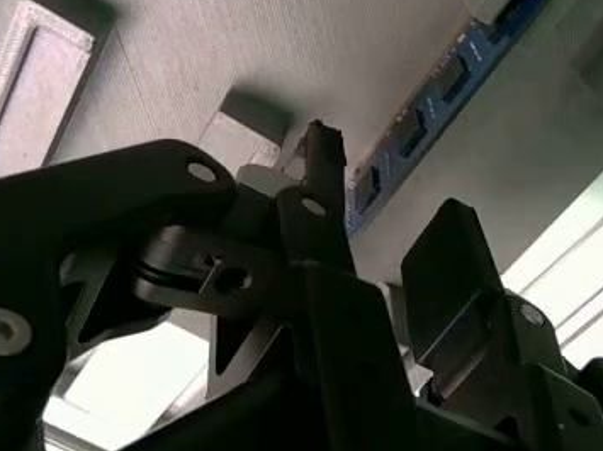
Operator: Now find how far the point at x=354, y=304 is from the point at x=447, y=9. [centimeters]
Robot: It's about 8.8 cm.
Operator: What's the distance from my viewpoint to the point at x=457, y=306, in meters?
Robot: 0.125 m.
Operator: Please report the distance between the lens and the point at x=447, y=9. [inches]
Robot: Somewhere near 5.9 in.
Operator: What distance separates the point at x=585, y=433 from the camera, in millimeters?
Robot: It's roughly 87 mm from the lens.
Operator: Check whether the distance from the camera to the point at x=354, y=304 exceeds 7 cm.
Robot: Yep.
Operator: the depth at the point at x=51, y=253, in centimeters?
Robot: Depth: 8.1 cm.
